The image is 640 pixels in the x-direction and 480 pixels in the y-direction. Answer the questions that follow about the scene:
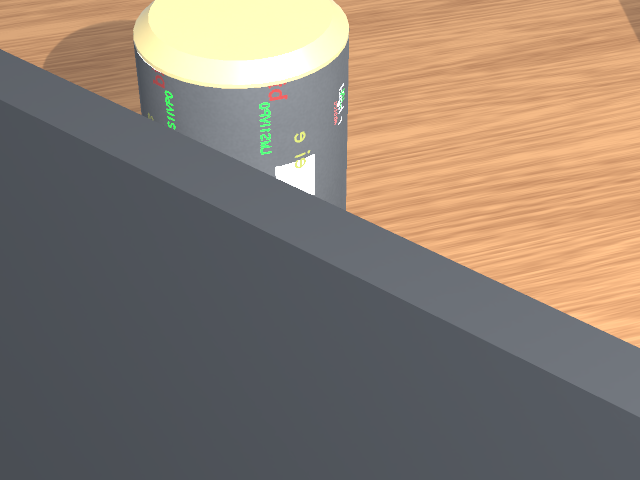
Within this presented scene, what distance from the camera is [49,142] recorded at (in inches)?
7.72

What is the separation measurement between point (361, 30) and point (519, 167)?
0.122 meters

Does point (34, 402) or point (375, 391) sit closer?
point (375, 391)

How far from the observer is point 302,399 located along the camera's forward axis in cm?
18.9

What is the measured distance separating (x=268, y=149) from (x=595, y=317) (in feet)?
0.540

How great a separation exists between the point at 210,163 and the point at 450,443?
2.17 inches

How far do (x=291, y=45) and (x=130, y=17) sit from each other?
299 millimetres

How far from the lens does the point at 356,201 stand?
458 mm

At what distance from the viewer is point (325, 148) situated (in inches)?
11.89

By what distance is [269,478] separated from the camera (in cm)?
20.8

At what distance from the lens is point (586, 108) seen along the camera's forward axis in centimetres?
50.7

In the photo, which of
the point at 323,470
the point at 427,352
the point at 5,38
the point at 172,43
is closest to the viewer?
the point at 427,352

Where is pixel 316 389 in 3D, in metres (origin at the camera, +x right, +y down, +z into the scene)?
(-0.001, 0.023, 0.185)

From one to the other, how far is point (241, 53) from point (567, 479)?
152mm

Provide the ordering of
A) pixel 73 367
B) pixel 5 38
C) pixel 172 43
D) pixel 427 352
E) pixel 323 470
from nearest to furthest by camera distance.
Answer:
1. pixel 427 352
2. pixel 323 470
3. pixel 73 367
4. pixel 172 43
5. pixel 5 38

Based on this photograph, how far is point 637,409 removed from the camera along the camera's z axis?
146 mm

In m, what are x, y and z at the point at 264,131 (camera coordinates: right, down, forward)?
(-0.013, -0.026, 0.288)

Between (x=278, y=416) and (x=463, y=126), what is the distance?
317 mm

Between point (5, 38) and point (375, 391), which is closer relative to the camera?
point (375, 391)

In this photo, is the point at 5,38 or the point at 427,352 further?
the point at 5,38

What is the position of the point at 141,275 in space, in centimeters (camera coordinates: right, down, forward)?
(-2.9, 0.6, 19.9)

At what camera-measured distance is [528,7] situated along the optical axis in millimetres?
574

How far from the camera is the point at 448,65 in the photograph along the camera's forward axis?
534 millimetres
